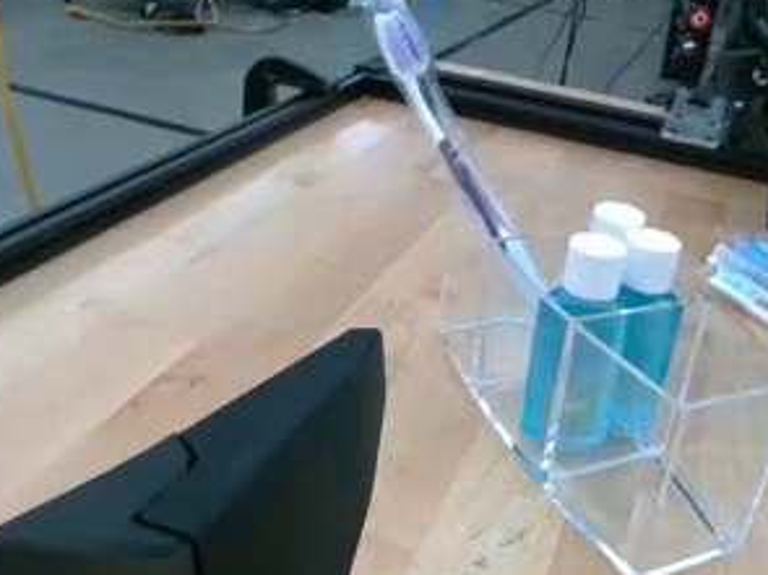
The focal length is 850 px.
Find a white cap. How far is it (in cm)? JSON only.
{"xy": [592, 277], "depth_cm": 32.7}
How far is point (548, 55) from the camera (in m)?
3.151
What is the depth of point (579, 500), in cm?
32.5
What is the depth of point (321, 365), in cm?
9.3
